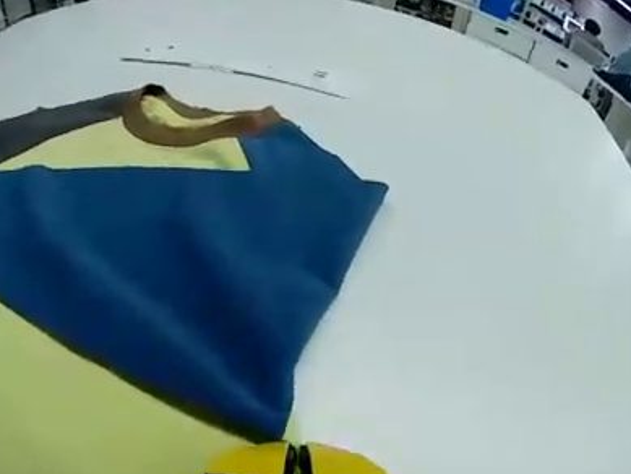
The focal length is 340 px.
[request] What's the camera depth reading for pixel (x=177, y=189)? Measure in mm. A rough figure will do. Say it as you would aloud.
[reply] one hundred seventy-nine millimetres
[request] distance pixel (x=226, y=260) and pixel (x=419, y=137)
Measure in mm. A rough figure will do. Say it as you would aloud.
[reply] one hundred ninety-eight millimetres
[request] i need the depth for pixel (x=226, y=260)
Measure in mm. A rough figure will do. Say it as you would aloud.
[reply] one hundred forty-eight millimetres
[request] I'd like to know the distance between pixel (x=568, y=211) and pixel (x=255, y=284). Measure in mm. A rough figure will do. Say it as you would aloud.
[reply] two hundred seventy-six millimetres
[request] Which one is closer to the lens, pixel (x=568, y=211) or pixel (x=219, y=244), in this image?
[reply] pixel (x=219, y=244)
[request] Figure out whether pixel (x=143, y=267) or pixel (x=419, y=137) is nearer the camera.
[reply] pixel (x=143, y=267)
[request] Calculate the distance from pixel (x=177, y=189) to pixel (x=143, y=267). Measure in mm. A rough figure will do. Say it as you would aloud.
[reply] fifty-one millimetres
